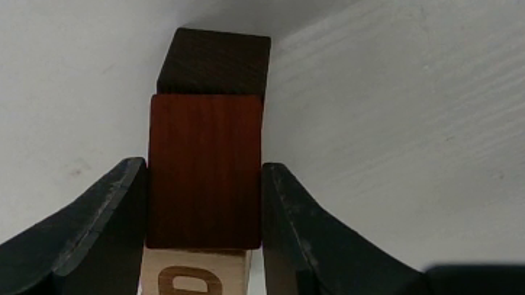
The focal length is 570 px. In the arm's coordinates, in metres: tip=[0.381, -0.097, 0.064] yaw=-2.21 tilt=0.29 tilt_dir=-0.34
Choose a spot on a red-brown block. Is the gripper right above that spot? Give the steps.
Red-brown block: at (205, 137)
Going straight down, the gripper lands at: (205, 174)
Offset right in the image ≈ 0.000 m
Offset up in the image ≈ 0.011 m
Image right, in the arm's axes = (cos(yaw), sin(yaw)) = (cos(-2.21), sin(-2.21)) = (-0.597, -0.803)
Image up, in the arm's axes = (-sin(yaw), cos(yaw)) = (0.803, -0.597)
Move = offset right * image right + offset up * image up = 0.000 * (-0.597, -0.803) + 0.011 * (0.803, -0.597) = (0.009, -0.007) m
Target = tip + move = (0.381, -0.097) + (0.009, -0.007) = (0.390, -0.104) m
Distance to move = sqrt(0.009^2 + (-0.007)^2) = 0.011 m
Lined up (within 0.02 m)? 0.011 < 0.02, so yes
